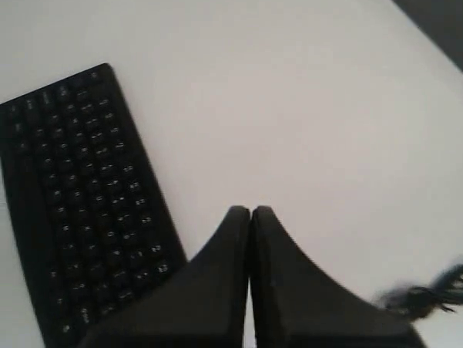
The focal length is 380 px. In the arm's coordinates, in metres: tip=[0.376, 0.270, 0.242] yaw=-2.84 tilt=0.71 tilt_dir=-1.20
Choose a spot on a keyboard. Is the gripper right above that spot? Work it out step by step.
Keyboard: pixel (98, 241)
Going straight down, the gripper lands at: (255, 276)
Gap right in the picture ≈ -0.146 m
Gap up in the picture ≈ 0.028 m
Picture right, in the arm's axes = (cos(yaw), sin(yaw)) = (cos(-2.84), sin(-2.84)) = (-0.955, -0.297)
Picture up, in the arm's axes = (-sin(yaw), cos(yaw)) = (0.297, -0.955)
Move = gap right * picture right + gap up * picture up = -0.146 * (-0.955, -0.297) + 0.028 * (0.297, -0.955) = (0.148, 0.017) m
New position = tip + move = (0.376, 0.270) + (0.148, 0.017) = (0.524, 0.287) m
Length of the move = sqrt(0.148^2 + 0.017^2) = 0.149 m
Lined up (within 0.02 m)? 0.149 >= 0.02, so no
